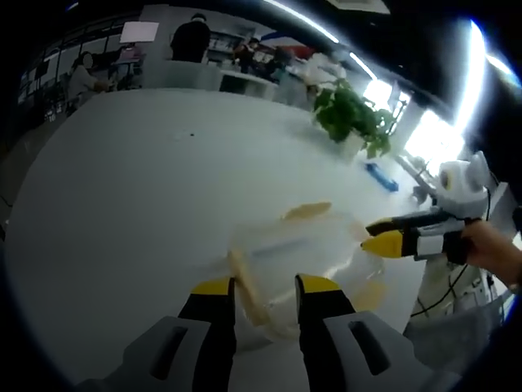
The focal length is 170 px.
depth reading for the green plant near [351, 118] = 521 mm
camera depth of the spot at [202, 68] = 686 mm
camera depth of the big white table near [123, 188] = 202 mm
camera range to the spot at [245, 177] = 322 mm
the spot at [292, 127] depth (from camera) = 693 mm
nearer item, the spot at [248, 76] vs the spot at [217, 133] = The spot at [217, 133]
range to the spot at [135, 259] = 146 mm
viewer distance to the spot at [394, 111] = 1438 mm
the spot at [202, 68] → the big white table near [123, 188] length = 833 mm
